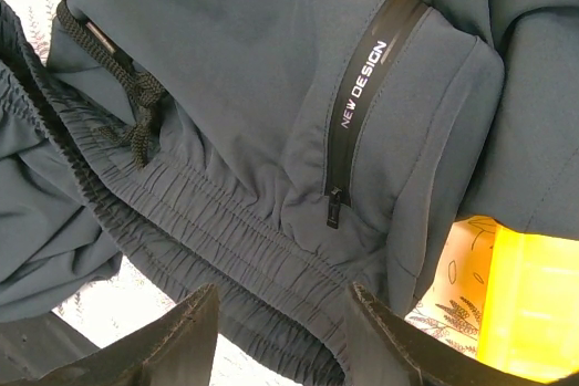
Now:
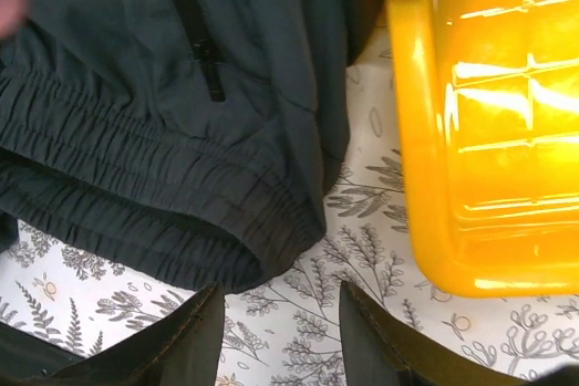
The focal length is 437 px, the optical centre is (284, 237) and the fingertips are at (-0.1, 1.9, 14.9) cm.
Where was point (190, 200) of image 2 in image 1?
[295, 306]
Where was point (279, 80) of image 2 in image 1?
[396, 246]
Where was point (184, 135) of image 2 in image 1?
[296, 245]
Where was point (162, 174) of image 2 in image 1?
[271, 271]
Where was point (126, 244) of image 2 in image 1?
[225, 316]
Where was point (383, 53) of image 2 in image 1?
[471, 222]
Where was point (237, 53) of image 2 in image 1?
[363, 208]
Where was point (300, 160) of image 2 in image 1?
[393, 302]
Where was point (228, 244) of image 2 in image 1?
[310, 338]
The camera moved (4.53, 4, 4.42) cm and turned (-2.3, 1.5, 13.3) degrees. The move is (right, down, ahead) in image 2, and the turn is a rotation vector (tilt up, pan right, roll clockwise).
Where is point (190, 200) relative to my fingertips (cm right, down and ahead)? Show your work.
Match in image 1: (295, 306)
Lens distortion: small
Corrected for the turn = (295, 306) rotated by (2.3, -1.5, -13.3) degrees = (297, 285)
Parallax in x = 297 - 190 = 107 px
Pixels from centre = 297 - 284 = 13 px
Depth = (focal length * move right - pixels from centre * move ahead) / parallax = (437 * 4.53 - 13 * 4.42) / 107 = (1979.61 - 57.46) / 107 = 1922.15 / 107 = 18.0 cm
Right of the camera = (x - centre x) * depth / focal length = (190 - 284) * 18.0 / 437 = -3.9 cm
Down from the camera = (y - centre y) * depth / focal length = (200 - 237) * 18.0 / 437 = -1.5 cm
From the fingertips = (right, down, depth) - fingertips = (-3.9, -1.5, 18.0) - (-0.1, 1.9, 14.9) = (-3.8, -3.4, 3.1) cm
Between the fingers? no
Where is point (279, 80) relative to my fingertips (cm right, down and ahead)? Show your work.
Match in image 1: (396, 246)
Lens distortion: small
Corrected for the turn = (396, 246) rotated by (2.3, -1.5, -13.3) degrees = (381, 204)
Parallax in y = 204 - 80 = 124 px
Pixels from centre = 204 - 237 = -33 px
Depth = (focal length * move down - pixels from centre * move ahead) / parallax = (437 * 4 - (-33) * 4.42) / 124 = (1748 - (-145.86)) / 124 = 1893.86 / 124 = 15.3 cm
Right of the camera = (x - centre x) * depth / focal length = (279 - 284) * 15.3 / 437 = -0.2 cm
Down from the camera = (y - centre y) * depth / focal length = (80 - 237) * 15.3 / 437 = -5.5 cm
From the fingertips = (right, down, depth) - fingertips = (-0.2, -5.5, 15.3) - (-0.1, 1.9, 14.9) = (-0.1, -7.4, 0.4) cm
Between the fingers? no
